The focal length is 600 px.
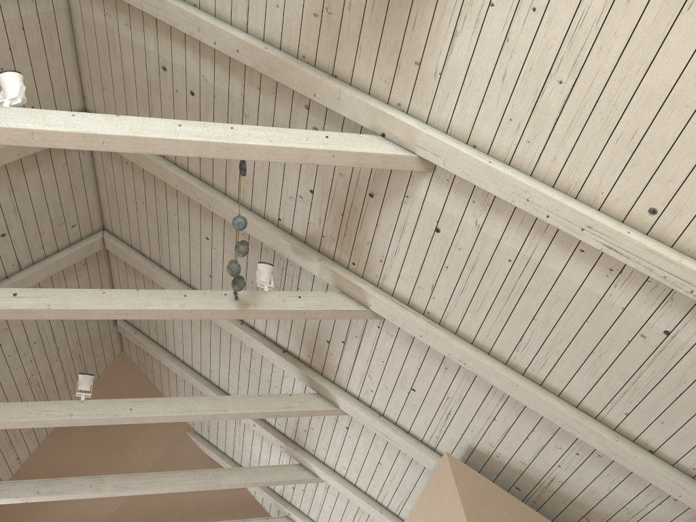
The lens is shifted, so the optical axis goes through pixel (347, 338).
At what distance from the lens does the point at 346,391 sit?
245cm

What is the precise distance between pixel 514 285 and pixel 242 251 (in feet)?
2.55

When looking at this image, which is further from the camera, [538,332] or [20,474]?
[20,474]

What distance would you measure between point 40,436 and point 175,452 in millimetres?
733

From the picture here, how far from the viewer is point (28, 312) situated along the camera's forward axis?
1790 millimetres

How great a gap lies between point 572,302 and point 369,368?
2.86 feet

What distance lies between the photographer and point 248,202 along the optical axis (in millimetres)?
2143

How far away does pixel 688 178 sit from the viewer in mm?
1291

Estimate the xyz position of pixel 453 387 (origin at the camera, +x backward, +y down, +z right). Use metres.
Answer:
(-2.08, 0.17, 0.37)

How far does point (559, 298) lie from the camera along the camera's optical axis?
64.6 inches

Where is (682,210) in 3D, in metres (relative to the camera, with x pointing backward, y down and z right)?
(-1.33, -0.29, 0.75)

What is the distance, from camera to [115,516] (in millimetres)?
3429

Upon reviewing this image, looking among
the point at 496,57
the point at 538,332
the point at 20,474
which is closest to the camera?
the point at 496,57

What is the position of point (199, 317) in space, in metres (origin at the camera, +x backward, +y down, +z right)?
(-1.93, -0.07, -0.48)

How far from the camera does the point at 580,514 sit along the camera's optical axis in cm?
208

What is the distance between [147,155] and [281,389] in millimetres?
1135

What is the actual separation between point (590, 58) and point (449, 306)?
2.66ft

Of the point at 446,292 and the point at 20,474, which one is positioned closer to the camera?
the point at 446,292

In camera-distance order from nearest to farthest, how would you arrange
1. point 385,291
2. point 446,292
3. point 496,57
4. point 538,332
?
point 496,57, point 538,332, point 446,292, point 385,291

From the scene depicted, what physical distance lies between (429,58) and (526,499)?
60.7 inches

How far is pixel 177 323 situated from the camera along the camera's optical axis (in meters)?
2.94

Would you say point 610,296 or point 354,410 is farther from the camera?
point 354,410

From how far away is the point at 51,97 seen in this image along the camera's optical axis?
2.23m
